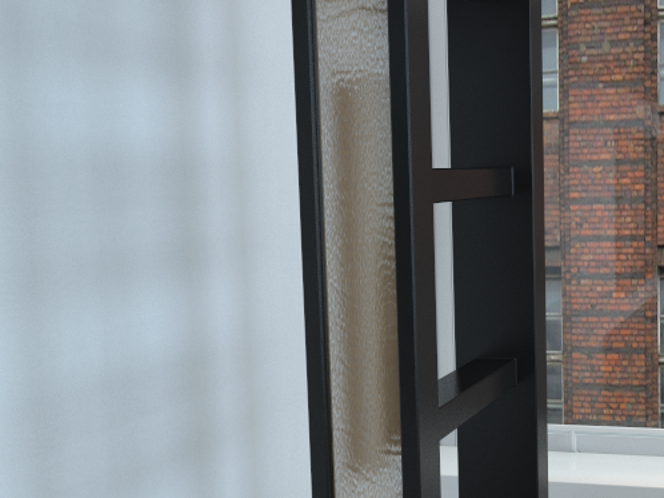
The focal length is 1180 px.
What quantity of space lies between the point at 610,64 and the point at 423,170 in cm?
174

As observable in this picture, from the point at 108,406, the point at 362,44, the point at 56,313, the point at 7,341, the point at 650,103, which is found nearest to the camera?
the point at 362,44

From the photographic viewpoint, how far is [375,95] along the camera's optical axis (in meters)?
1.17

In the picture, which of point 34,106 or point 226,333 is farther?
point 226,333

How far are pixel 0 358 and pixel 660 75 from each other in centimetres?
185

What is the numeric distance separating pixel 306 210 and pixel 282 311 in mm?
960

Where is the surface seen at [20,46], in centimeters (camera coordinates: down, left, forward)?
(-24, 37, 147)

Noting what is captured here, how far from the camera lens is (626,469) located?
2643 mm

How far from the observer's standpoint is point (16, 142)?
145cm

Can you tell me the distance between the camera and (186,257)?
182 cm

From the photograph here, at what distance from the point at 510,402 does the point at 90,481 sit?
59 centimetres

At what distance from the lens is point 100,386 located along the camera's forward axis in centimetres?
160

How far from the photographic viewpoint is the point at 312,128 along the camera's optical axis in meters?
1.18

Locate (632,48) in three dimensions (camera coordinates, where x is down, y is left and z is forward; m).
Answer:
(-0.47, -0.70, 2.77)

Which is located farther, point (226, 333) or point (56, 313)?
point (226, 333)

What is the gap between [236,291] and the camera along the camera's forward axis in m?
1.97

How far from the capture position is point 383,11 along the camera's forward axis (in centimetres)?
116

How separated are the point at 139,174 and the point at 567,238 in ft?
4.69

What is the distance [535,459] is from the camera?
166 cm

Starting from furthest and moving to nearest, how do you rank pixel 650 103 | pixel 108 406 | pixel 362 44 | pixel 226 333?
1. pixel 650 103
2. pixel 226 333
3. pixel 108 406
4. pixel 362 44

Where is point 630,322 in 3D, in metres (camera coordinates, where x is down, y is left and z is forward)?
(0.18, -0.72, 2.81)

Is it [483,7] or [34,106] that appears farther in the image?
[483,7]

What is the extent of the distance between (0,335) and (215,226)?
56 centimetres
